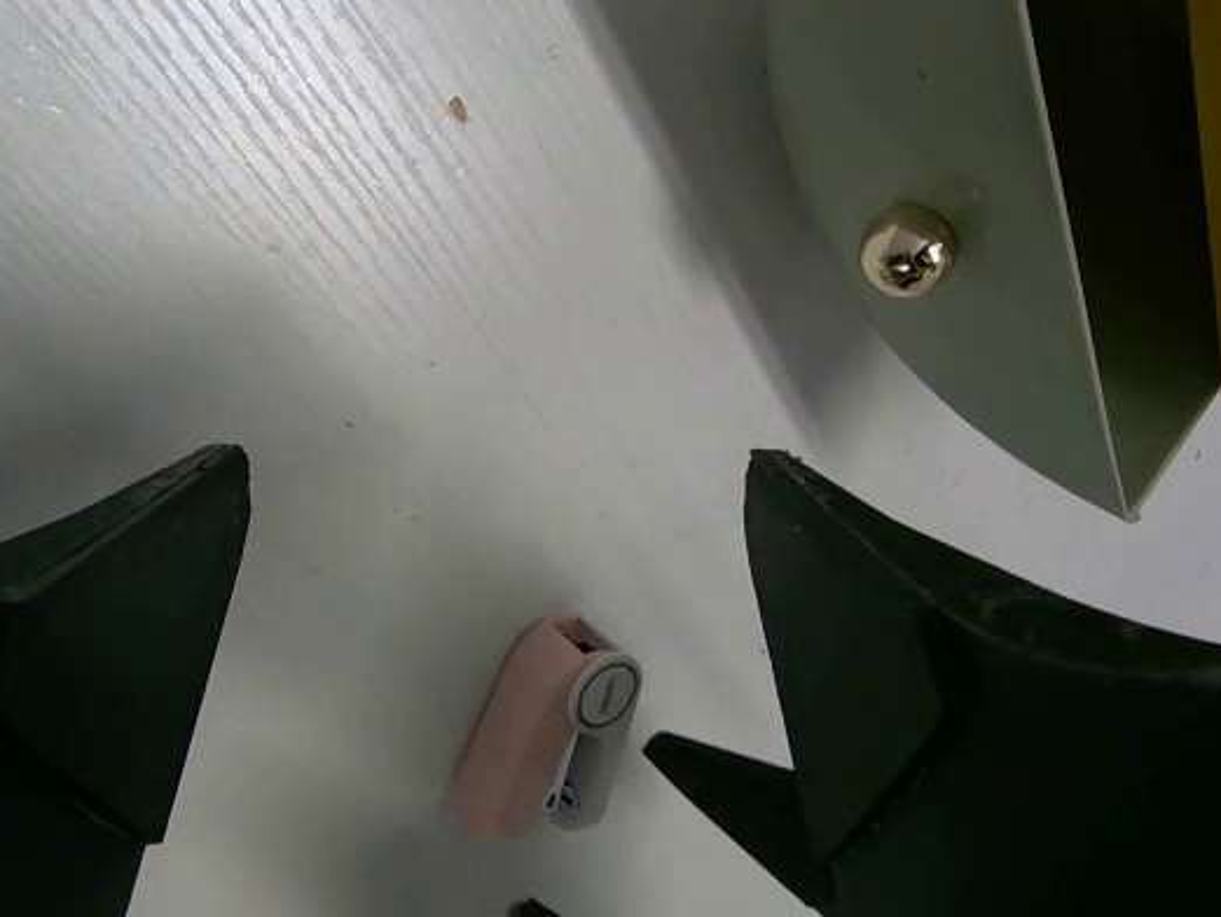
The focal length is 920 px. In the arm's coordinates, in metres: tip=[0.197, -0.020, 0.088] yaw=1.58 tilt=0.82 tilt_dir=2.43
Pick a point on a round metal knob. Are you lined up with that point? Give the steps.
Round metal knob: pixel (908, 251)
Going straight down, the gripper lands at: (301, 350)
Error right in the image ≈ 0.129 m
Error up in the image ≈ 0.020 m
Image right, in the arm's axes = (cos(yaw), sin(yaw)) = (cos(1.58), sin(1.58)) = (-0.009, 1.000)
Image up, in the arm's axes = (-sin(yaw), cos(yaw)) = (-1.000, -0.009)
Move = error right × image right + error up × image up = 0.129 × (-0.009, 1.000) + 0.020 × (-1.000, -0.009) = (-0.021, 0.129) m
Goal = tip + move = (0.197, -0.020) + (-0.021, 0.129) = (0.176, 0.109) m
Length of the move = √((-0.021)² + 0.129²) = 0.131 m
Lined up (within 0.02 m)? 0.131 ≥ 0.02, so no
